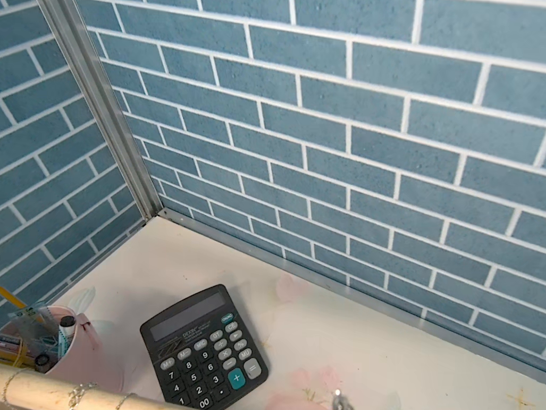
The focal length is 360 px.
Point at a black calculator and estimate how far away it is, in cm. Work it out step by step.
Location: (200, 343)
Edge pixels: (175, 304), (229, 405)
Apparent span = √((229 − 175)² + (405 − 304)²) = 115 px
True span ≈ 14.6 cm
Distance = focal length × true span / apparent span = 360 × 14.6 / 115 = 45.7 cm
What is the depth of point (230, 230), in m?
0.66
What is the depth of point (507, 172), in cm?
34.3
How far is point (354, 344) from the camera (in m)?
0.49
